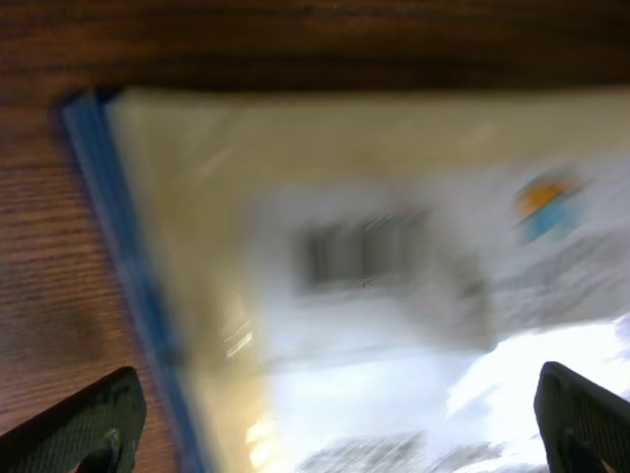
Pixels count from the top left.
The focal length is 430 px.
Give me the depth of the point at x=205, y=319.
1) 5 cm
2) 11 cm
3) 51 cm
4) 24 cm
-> 2
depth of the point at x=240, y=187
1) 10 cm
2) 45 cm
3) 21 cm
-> 1
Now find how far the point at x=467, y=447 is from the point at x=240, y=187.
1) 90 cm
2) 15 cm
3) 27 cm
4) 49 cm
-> 2
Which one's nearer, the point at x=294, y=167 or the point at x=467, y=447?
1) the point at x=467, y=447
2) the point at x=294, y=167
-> 2
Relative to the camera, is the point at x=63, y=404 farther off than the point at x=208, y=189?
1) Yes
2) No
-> 2
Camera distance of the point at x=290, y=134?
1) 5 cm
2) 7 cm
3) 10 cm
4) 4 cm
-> 3
